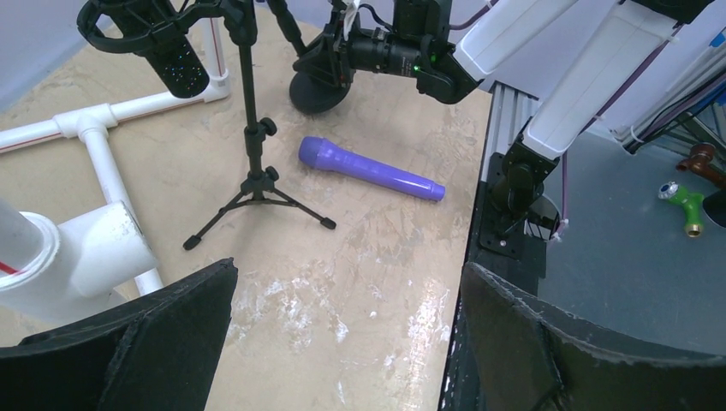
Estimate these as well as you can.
The distance between the lens and the thin tripod is 47.2 cm.
Compared with the fingertips, the thin tripod sits off to the side by 13.0 cm to the left.
